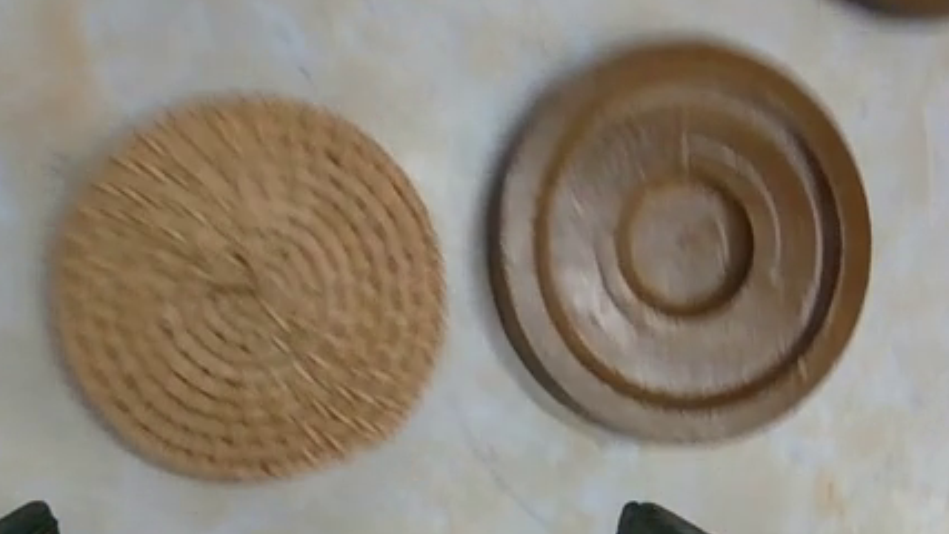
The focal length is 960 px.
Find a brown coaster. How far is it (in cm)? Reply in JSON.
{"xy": [247, 250], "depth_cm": 24.3}
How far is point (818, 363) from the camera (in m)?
0.266
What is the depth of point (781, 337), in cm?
26.5
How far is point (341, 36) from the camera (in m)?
0.251
